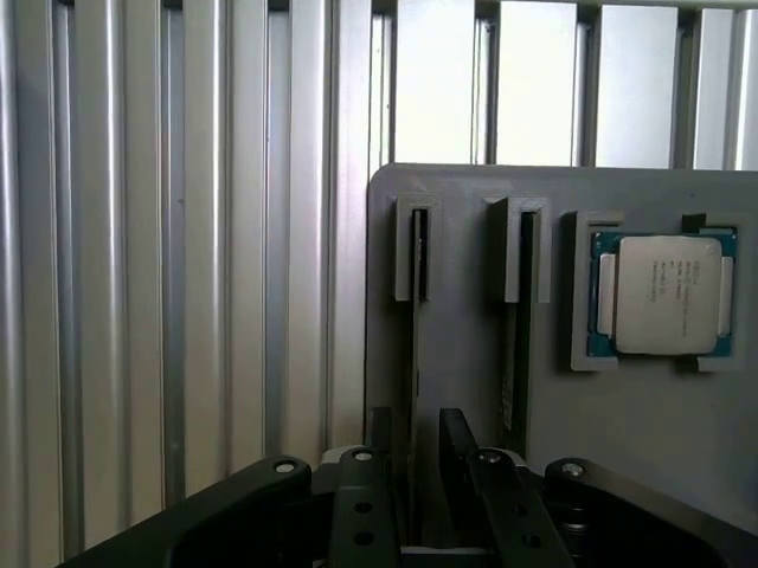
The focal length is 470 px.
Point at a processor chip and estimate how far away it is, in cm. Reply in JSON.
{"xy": [667, 275], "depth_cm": 16.3}
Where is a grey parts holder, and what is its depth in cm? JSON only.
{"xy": [495, 320], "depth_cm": 17.7}
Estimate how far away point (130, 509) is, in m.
0.183
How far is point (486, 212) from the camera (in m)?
0.175
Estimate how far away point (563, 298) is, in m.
0.175
